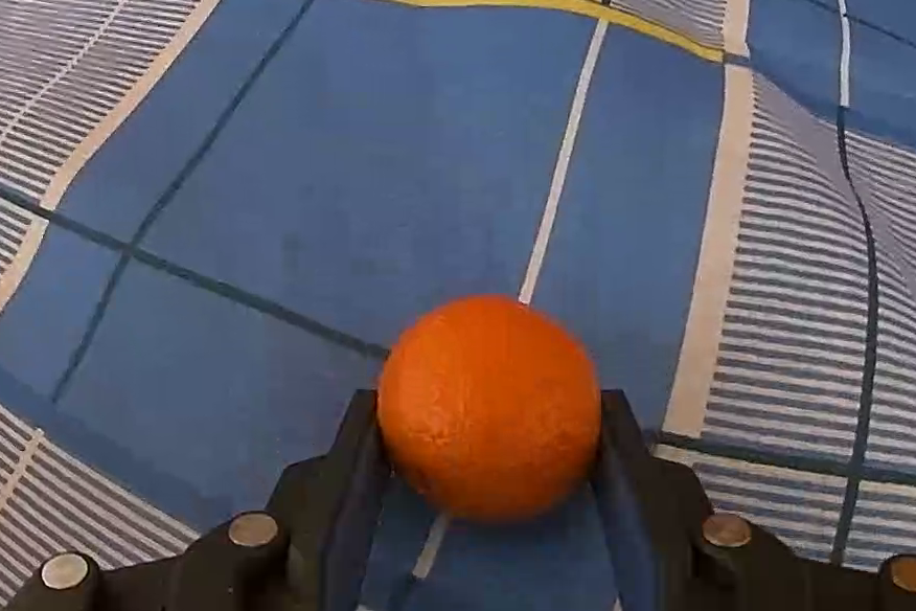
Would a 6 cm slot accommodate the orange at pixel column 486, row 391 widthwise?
yep
